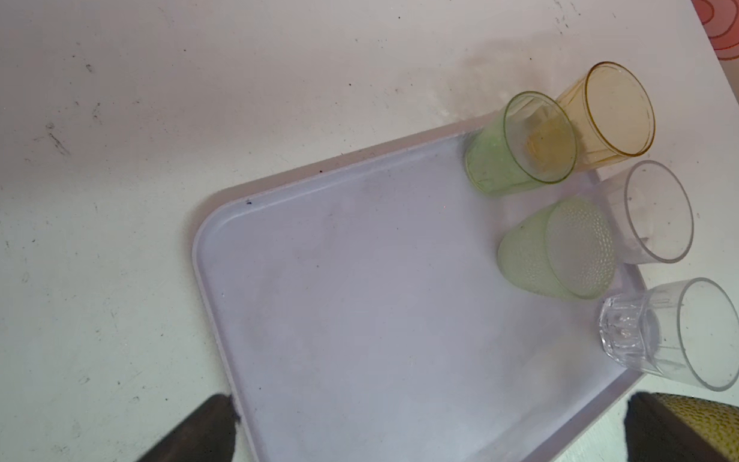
<question>Estimate depth: the spot at (192, 230). Give it in m. Round it. Answer in JSON.</question>
<answer>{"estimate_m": 0.30}</answer>
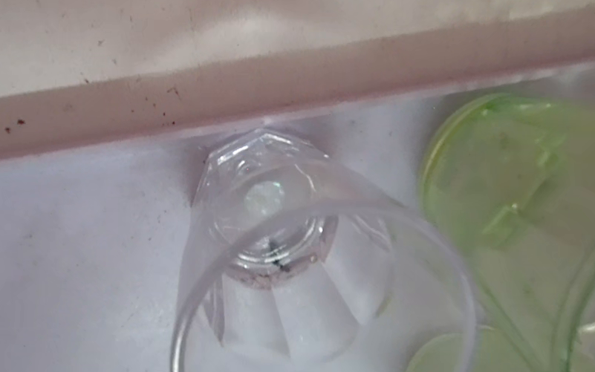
<question>Estimate depth: the spot at (7, 283). Give it in m. Round it. Answer in JSON.</question>
<answer>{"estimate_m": 0.15}</answer>
